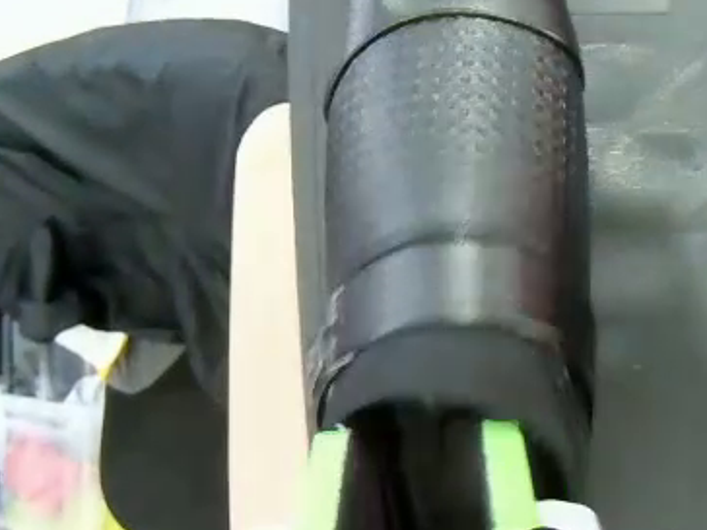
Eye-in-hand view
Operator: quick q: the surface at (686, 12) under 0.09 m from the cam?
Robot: no
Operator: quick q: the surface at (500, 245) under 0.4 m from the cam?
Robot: yes
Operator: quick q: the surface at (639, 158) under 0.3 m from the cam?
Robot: yes
